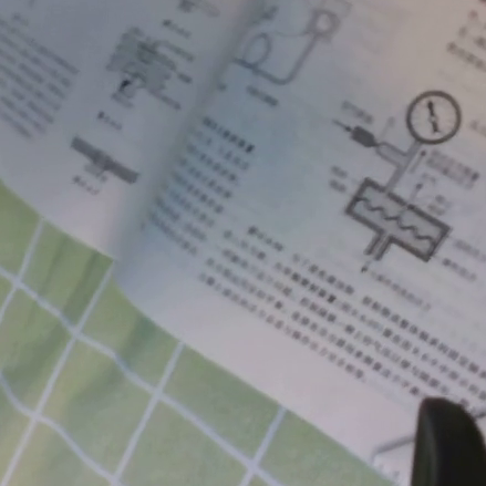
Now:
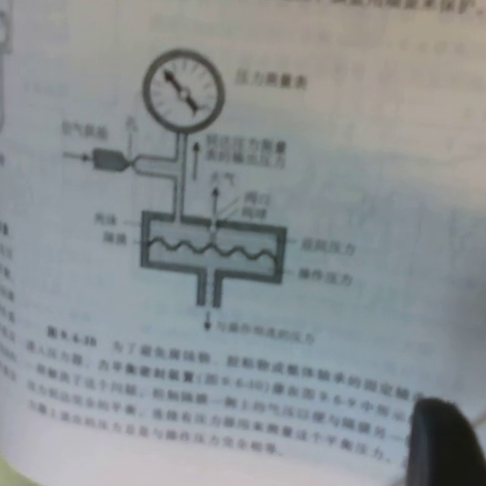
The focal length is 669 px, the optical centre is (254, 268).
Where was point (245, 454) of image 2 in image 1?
[338, 370]
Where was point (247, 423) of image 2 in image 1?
[352, 349]
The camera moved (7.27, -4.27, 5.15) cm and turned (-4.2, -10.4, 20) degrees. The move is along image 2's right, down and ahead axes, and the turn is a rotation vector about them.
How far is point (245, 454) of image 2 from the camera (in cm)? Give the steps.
Match in image 1: (338, 370)
Lens distortion: small
Corrected for the turn = (338, 370) rotated by (4.2, 10.4, -20) degrees = (485, 267)
Disparity in x = 485 - 245 = 240 px
Pixels from centre = 485 - 254 = 231 px
Depth = (focal length × move right - pixels from centre × move ahead) / disparity = (669 × 7.27 - 231 × 5.15) / 240 = (4863.63 - 1189.65) / 240 = 3673.98 / 240 = 15.3 cm
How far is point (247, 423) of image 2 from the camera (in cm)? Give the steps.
Match in image 1: (352, 349)
Lens distortion: small
Corrected for the turn = (352, 349) rotated by (4.2, 10.4, -20) degrees = (492, 241)
Disparity in x = 492 - 247 = 245 px
Pixels from centre = 492 - 254 = 238 px
Depth = (focal length × move right - pixels from centre × move ahead) / disparity = (669 × 7.27 - 238 × 5.15) / 245 = (4863.63 - 1225.7) / 245 = 3637.93 / 245 = 14.8 cm
